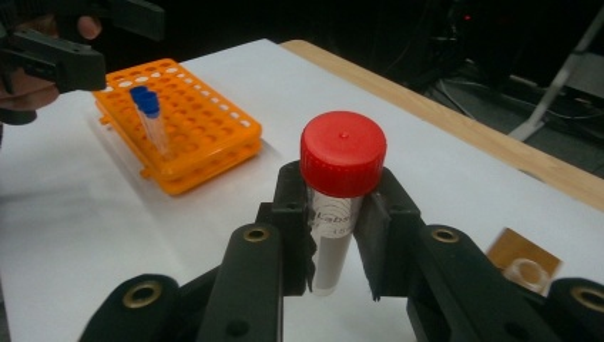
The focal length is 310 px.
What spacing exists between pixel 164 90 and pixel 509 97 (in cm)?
193.4

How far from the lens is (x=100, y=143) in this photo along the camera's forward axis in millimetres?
398

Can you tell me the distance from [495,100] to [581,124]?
1.331 feet

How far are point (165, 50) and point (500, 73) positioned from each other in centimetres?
153.0

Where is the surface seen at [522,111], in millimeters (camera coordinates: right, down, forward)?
(1182, -314, 1646)

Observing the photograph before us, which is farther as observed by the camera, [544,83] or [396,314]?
[544,83]

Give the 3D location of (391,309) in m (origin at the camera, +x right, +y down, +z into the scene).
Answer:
(0.074, 0.114, 0.253)

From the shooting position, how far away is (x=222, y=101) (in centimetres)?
39.0

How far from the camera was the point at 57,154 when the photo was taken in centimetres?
37.9

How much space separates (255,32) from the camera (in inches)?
52.58

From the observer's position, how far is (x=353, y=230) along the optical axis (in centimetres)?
9.4

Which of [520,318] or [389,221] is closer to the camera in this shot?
[520,318]

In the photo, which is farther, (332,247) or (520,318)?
(332,247)

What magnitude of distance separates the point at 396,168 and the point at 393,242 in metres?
0.319

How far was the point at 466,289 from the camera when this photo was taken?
0.053 metres

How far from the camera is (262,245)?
0.066 metres

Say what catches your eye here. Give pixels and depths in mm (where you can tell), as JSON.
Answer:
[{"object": "blue-capped tubes", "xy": [148, 117], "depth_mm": 271}, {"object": "red-capped tube", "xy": [339, 187]}]

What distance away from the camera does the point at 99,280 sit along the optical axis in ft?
0.869
